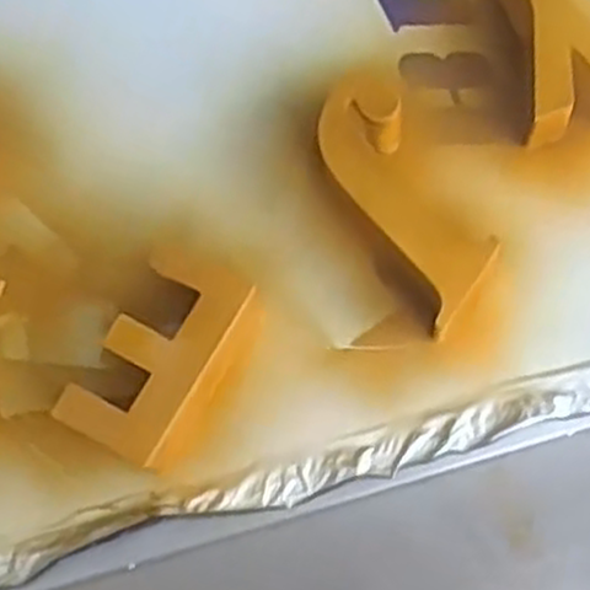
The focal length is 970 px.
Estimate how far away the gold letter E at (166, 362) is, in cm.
51.5
